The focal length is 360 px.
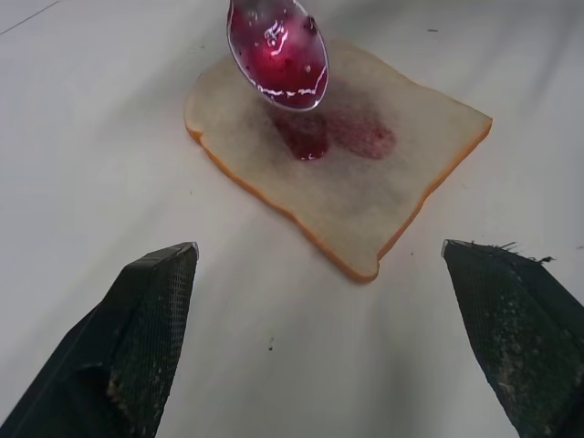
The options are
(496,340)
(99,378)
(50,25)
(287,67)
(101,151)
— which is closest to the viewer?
(99,378)

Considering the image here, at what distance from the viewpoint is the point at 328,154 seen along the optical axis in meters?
0.165

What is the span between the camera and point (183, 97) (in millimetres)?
199

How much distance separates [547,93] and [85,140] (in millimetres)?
249

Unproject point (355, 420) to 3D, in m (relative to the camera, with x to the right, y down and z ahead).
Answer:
(0.022, 0.067, 0.122)

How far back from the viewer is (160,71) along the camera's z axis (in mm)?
209

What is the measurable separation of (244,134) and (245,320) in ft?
0.285

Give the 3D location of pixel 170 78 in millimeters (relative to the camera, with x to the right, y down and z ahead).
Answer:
(-69, -84, 206)

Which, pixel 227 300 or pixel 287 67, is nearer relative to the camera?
pixel 287 67

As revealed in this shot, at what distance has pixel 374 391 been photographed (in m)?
0.126

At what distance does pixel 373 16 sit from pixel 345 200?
0.482 feet

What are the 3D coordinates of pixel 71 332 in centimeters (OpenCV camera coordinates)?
(-3.9, 1.9, 6.5)

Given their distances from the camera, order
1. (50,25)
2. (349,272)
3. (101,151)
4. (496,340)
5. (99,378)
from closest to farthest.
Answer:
(99,378) → (496,340) → (349,272) → (101,151) → (50,25)

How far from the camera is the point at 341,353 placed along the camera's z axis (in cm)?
13.3

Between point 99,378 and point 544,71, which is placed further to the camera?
point 544,71

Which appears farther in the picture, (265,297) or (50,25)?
(50,25)

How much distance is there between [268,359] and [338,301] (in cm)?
3.4

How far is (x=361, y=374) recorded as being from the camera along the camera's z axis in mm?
129

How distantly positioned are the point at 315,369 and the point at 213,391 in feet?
0.121

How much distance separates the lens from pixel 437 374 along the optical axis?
128mm

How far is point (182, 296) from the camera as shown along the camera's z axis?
0.094 metres

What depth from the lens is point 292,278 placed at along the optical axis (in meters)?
0.148

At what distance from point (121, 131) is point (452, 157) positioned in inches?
6.49
